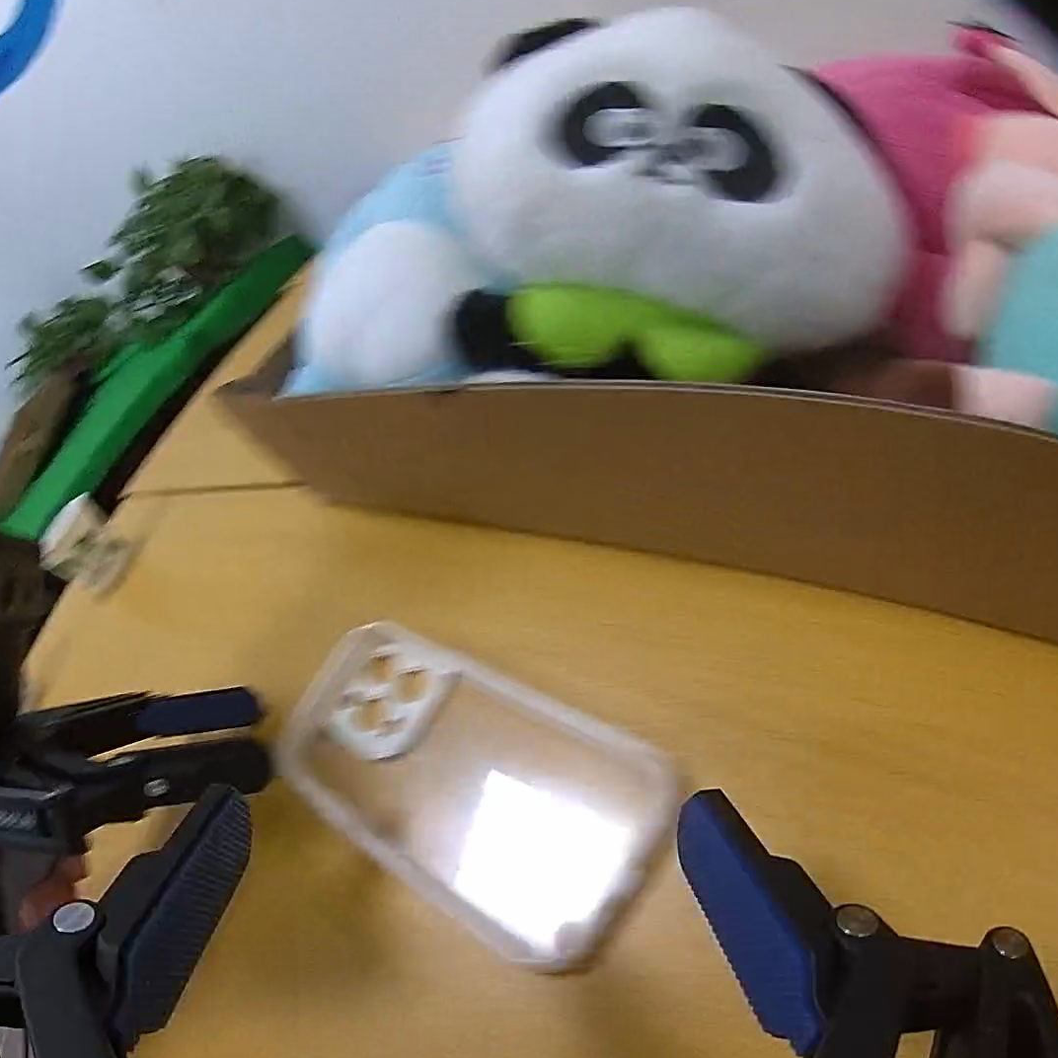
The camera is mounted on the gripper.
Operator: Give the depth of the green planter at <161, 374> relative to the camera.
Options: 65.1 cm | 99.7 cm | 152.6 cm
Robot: 99.7 cm
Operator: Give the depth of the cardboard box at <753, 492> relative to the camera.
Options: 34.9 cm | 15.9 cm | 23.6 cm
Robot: 15.9 cm
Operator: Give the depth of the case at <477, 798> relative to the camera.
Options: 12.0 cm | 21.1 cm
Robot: 21.1 cm
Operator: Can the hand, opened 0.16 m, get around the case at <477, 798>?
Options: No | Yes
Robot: Yes
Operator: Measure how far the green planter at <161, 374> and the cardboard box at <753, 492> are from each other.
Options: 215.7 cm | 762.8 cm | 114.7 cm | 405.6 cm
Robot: 114.7 cm
